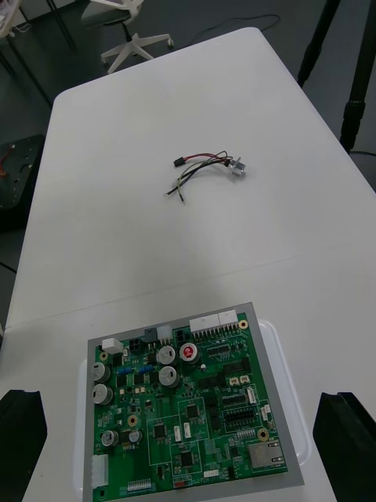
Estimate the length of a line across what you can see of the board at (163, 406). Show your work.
Physical size ~ 17.3 cm
Opposite edges: (94, 418), (266, 390)
Size in pixels = sqrt((266 - 94)**2 + (418 - 390)**2) = 174 px
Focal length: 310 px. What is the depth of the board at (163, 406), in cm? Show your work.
Depth = focal length * physical size / size in pixels = 310 * 17.3 / 174 = 30.8 cm
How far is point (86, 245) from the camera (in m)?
0.650
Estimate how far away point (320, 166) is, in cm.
60.5
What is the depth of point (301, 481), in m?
0.240
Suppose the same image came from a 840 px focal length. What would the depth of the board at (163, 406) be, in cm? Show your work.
Depth = focal length * physical size / size in pixels = 840 * 17.3 / 174 = 83.5 cm
